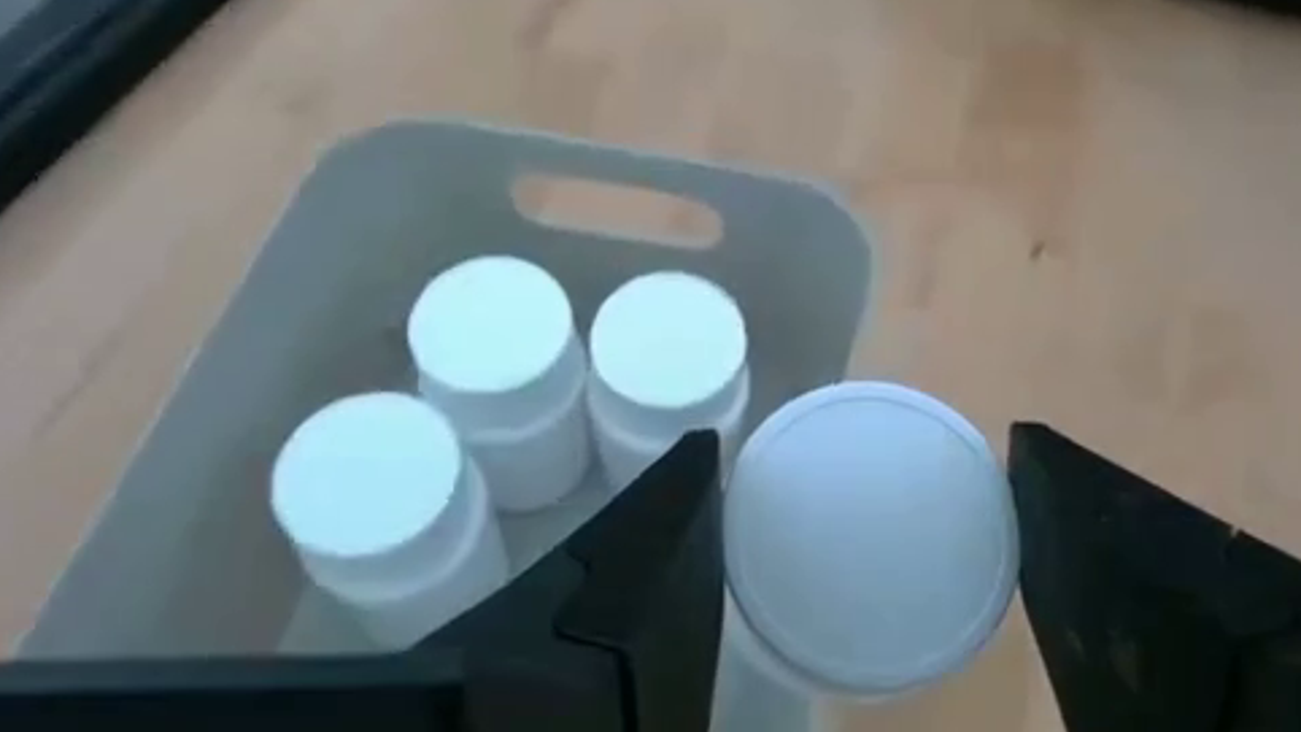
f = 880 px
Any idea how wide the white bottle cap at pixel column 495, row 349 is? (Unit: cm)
I'd estimate 3.5 centimetres.
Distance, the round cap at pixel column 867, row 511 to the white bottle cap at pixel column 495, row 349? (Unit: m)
Just about 0.123 metres.
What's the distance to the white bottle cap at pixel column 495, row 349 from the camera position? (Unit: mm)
It's roughly 197 millimetres from the lens.
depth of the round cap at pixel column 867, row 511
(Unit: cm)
Looks like 9.9 centimetres.
